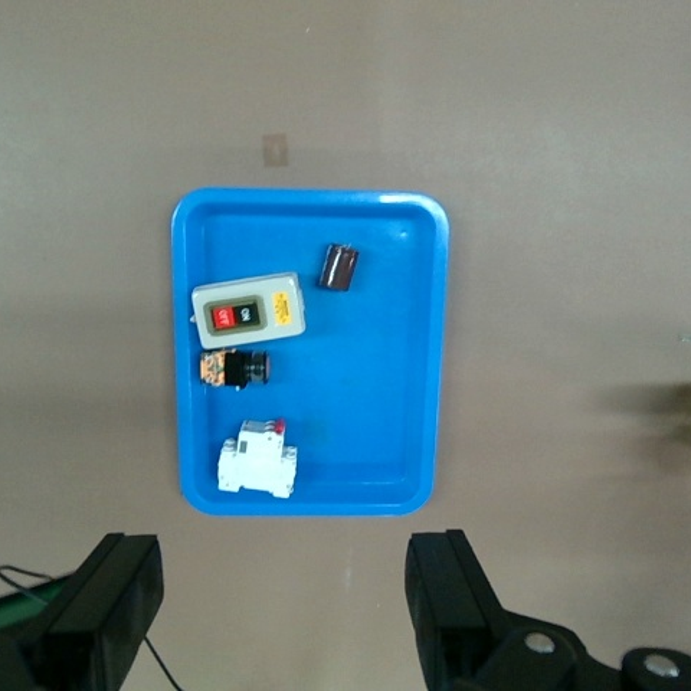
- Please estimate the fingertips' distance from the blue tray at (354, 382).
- 0.430 m
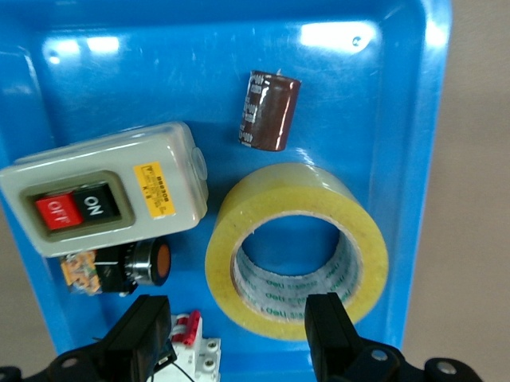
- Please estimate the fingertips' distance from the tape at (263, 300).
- 0.046 m
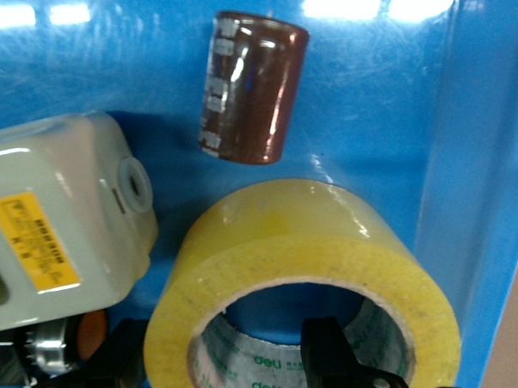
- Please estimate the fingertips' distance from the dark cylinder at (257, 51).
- 0.129 m
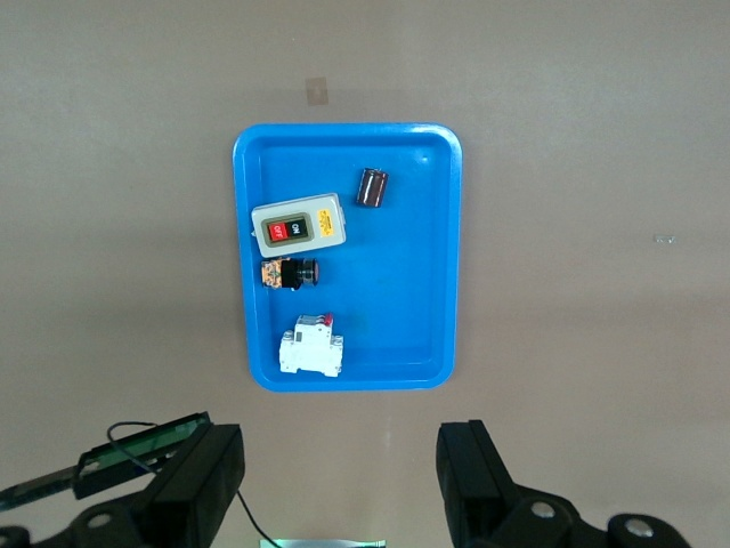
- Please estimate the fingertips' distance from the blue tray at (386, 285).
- 0.415 m
